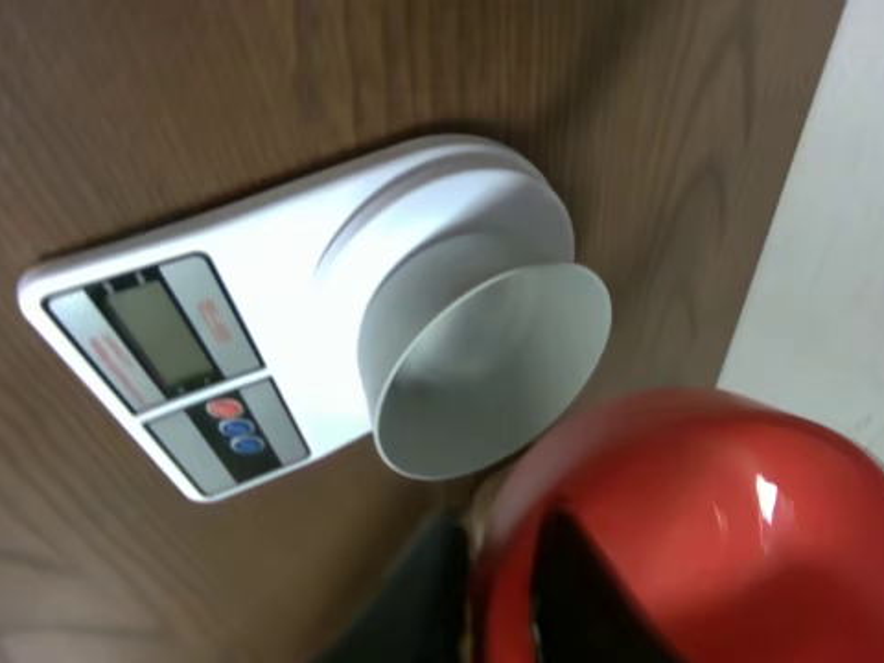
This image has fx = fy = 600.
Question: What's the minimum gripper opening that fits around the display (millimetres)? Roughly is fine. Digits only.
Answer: 21

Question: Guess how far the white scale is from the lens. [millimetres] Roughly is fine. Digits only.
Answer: 247

